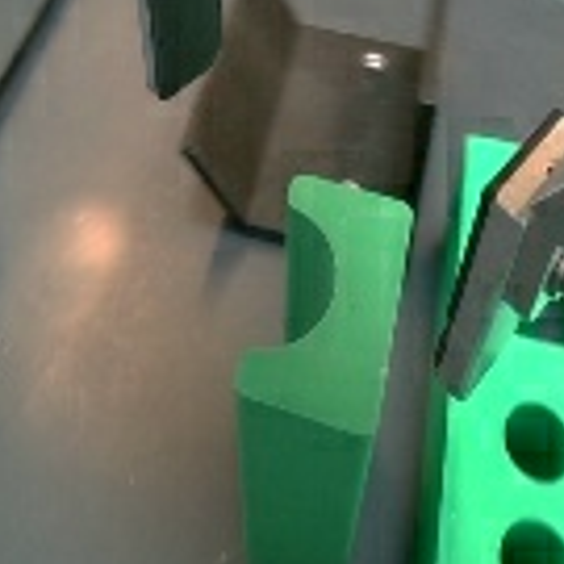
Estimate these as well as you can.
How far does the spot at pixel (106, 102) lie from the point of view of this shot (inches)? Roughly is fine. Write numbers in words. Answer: fourteen inches
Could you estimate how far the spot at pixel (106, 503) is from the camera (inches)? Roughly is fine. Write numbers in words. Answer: ten inches
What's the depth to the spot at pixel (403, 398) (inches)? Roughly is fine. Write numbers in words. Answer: eleven inches
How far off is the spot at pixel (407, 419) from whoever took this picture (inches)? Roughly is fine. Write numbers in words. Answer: eleven inches
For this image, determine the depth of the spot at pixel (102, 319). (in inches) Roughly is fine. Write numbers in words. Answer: eleven inches
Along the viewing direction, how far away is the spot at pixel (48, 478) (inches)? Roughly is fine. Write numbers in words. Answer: ten inches
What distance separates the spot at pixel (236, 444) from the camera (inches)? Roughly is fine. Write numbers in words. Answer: ten inches
